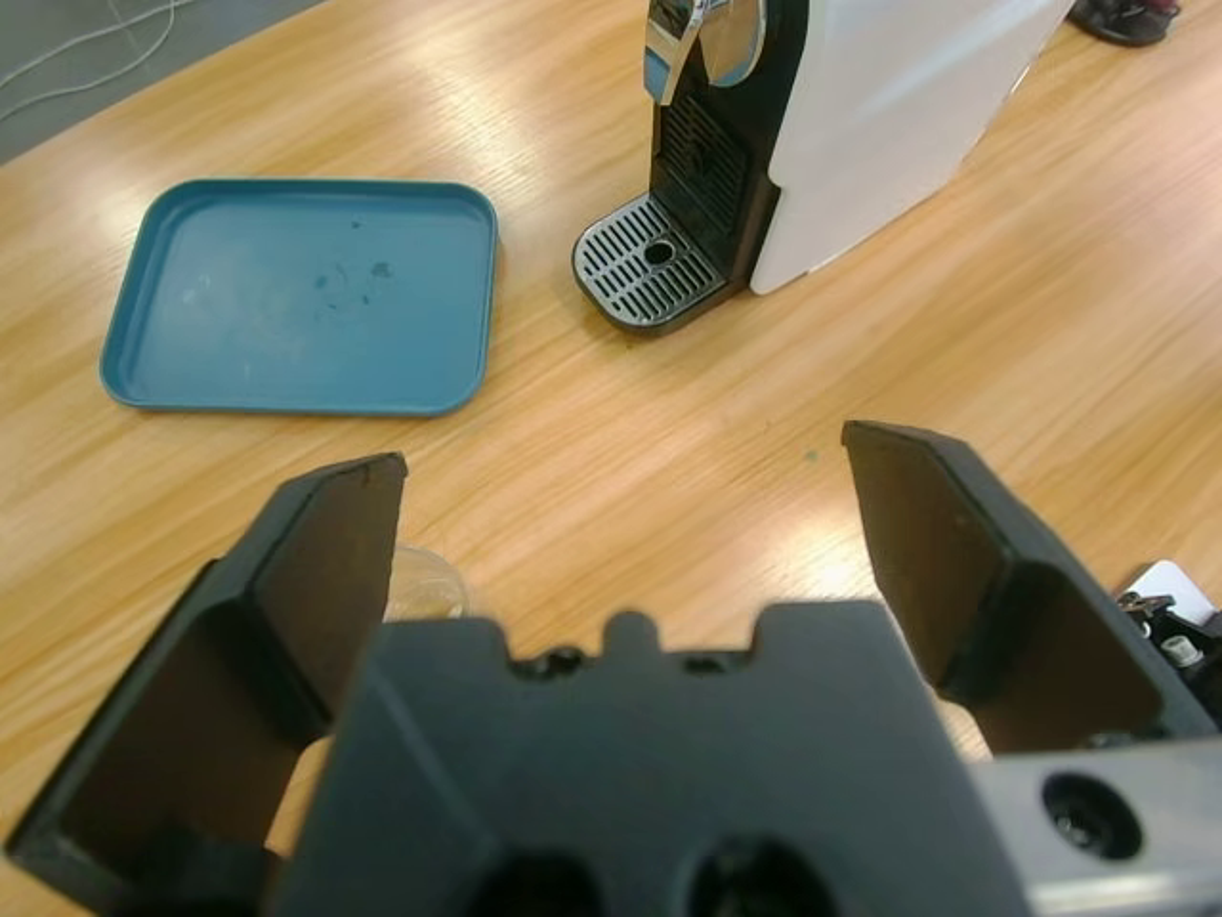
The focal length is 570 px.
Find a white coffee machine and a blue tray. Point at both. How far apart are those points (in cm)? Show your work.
White coffee machine: at (812, 119), depth ~ 24.2 cm
Blue tray: at (277, 295), depth ~ 37.3 cm
Difference across the image ~ 31.1 cm
Depth difference = 37.3 - 24.2 = 13.1 cm
Total distance = sqrt(difference across the image**2 + depth difference**2) = sqrt(31.1**2 + 13.1**2) = 33.7 cm
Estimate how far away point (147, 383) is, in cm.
35.6
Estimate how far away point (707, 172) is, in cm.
30.6
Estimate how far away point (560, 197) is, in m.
0.399
